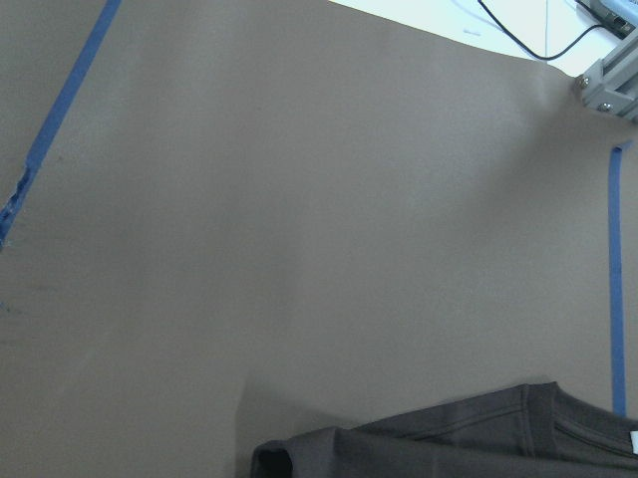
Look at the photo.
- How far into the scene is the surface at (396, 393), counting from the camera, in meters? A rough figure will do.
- ~0.28 meters
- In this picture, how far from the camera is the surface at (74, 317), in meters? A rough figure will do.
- ~0.26 meters
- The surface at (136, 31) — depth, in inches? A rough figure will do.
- ~13 inches
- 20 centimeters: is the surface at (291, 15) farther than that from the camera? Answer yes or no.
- Yes
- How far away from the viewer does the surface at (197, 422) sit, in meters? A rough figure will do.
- ~0.25 meters
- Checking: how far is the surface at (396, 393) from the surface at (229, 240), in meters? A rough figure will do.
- ~0.14 meters
